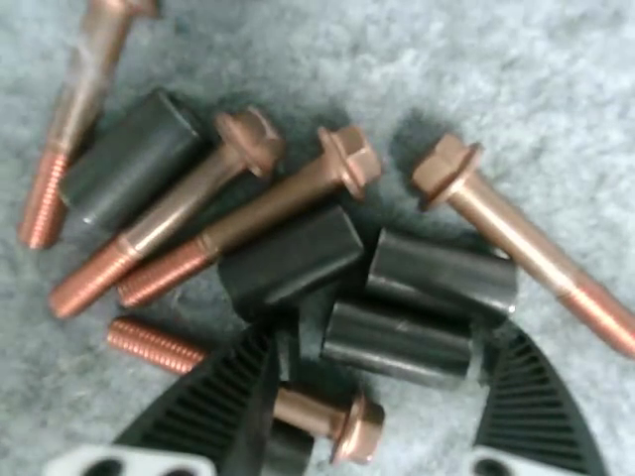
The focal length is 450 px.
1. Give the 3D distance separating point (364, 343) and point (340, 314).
8 millimeters
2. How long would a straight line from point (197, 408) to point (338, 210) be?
48 millimeters
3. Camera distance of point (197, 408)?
83 millimeters
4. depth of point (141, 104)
98 millimeters
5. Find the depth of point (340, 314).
100 millimeters
